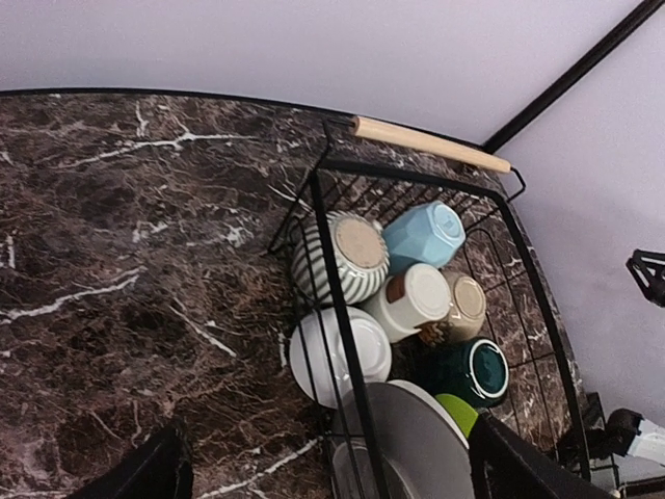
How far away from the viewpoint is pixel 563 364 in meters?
0.36

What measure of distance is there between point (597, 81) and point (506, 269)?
54.0 cm

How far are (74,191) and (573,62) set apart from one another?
1028 mm

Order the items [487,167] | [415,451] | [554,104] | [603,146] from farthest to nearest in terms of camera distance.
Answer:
[554,104]
[603,146]
[487,167]
[415,451]

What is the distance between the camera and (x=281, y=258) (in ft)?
1.41

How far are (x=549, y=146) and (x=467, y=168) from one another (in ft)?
0.88

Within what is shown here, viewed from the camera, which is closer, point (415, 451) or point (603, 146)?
point (415, 451)

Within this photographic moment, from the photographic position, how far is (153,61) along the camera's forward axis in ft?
1.40

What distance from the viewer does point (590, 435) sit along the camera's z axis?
0.49 m

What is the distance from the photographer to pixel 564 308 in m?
0.75

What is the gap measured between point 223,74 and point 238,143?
0.13 meters

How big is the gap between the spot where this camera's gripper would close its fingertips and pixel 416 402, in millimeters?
158

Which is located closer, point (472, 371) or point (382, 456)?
point (382, 456)

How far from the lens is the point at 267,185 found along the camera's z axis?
0.47 metres

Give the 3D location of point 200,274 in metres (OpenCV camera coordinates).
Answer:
(-0.135, 0.026, 0.372)

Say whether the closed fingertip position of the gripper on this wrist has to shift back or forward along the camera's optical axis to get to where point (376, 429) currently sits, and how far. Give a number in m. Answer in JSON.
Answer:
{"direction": "forward", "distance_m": 0.151}

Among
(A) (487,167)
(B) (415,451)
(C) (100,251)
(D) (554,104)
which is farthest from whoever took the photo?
(D) (554,104)

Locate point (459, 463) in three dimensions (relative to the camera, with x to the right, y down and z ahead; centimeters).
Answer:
(8.4, 13.1, 18.3)

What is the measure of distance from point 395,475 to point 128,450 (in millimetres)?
235

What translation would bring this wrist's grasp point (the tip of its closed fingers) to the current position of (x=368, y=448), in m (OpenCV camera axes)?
(0.029, 0.083, 0.129)

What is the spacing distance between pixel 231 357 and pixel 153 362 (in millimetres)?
81

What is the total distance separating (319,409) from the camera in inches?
14.32

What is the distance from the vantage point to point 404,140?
0.32 meters

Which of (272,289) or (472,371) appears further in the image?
(272,289)

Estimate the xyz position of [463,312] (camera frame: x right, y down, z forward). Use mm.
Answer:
(172, 75, 410)

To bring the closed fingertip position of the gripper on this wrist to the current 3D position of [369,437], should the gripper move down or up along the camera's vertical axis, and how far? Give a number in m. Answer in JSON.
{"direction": "down", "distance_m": 0.074}

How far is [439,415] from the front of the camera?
0.21 meters
